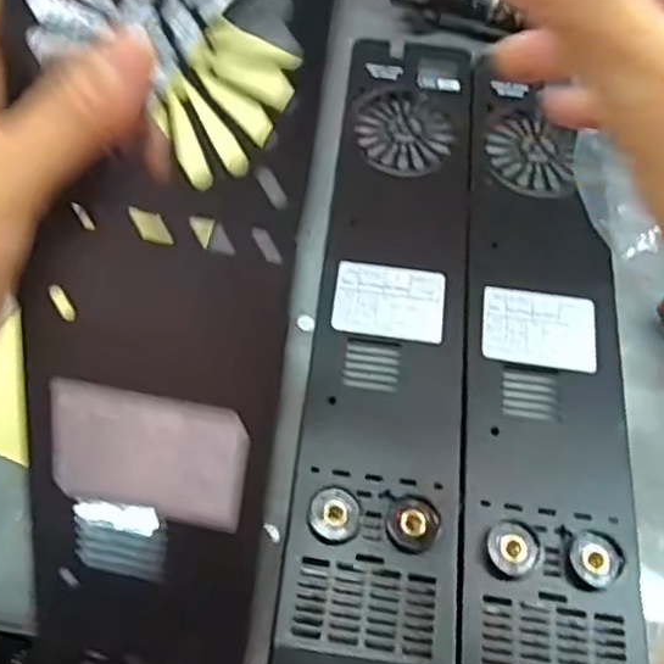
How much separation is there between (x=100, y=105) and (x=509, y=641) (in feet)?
1.117

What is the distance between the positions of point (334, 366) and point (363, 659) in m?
0.166

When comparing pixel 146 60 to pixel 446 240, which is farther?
pixel 446 240

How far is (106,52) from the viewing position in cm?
19.2

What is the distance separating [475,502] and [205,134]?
292mm

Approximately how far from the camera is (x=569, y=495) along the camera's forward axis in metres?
0.434

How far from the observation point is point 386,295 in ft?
1.586

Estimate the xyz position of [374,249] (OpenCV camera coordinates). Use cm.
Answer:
(2.8, -5.9, 49.8)

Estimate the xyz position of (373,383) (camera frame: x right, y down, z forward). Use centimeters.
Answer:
(2.5, 3.0, 46.1)

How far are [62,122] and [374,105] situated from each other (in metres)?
0.401

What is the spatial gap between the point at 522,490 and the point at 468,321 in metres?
0.111

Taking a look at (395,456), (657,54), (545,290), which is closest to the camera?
(657,54)

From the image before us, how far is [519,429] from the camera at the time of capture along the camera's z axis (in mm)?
450

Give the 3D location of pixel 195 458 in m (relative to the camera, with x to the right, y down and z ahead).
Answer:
(-0.050, 0.045, 0.265)

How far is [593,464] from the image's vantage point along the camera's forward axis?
1.458 feet

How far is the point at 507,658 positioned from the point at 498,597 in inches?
1.15

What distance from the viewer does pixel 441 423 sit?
0.450m

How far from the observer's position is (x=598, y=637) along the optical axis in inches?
15.74

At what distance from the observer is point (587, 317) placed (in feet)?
1.574

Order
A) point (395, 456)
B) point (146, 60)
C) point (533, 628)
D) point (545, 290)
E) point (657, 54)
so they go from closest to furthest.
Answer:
point (657, 54) → point (146, 60) → point (533, 628) → point (395, 456) → point (545, 290)

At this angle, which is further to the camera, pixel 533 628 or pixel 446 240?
pixel 446 240

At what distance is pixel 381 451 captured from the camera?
442 millimetres
